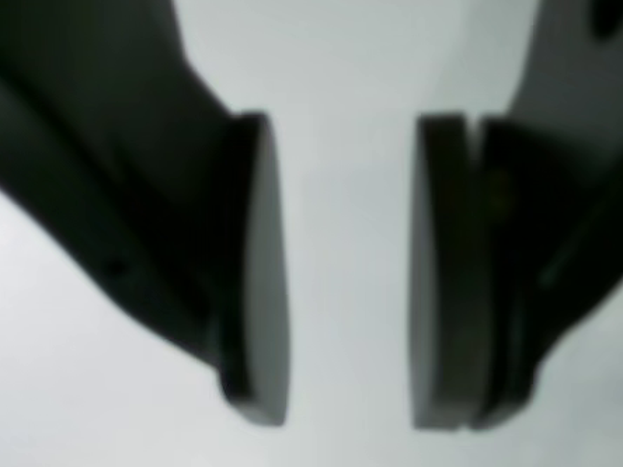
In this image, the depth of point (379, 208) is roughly 257 mm.
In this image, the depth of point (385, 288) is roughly 263 mm.
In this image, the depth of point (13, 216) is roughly 279 mm.
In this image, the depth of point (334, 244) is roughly 263 mm.
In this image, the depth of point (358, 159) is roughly 255 mm.
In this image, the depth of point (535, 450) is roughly 268 mm.
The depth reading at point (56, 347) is 289 mm.
